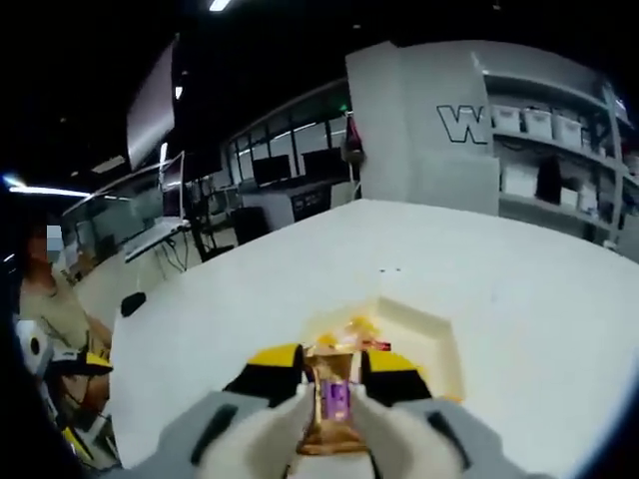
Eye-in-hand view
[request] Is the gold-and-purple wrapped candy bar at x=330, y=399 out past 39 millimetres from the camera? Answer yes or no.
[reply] Yes.
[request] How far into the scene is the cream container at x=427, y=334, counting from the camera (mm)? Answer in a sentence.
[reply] The cream container at x=427, y=334 sits 234 millimetres from the camera.
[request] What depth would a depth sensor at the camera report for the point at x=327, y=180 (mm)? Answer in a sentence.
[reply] The image puts the point at x=327, y=180 at a depth of 2450 millimetres.
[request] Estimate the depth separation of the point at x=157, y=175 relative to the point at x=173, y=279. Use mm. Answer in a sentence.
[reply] The distance from the camera to the point at x=157, y=175 minus the distance to the point at x=173, y=279 comes out to 3347 millimetres.
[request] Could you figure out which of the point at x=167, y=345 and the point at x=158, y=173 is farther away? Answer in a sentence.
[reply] Of the point at x=167, y=345 and the point at x=158, y=173, the more distant from the viewpoint is the point at x=158, y=173.
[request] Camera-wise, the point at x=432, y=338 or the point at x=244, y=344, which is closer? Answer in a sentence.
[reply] Looking at the point at x=432, y=338 and the point at x=244, y=344, what sits nearer the lens is the point at x=432, y=338.
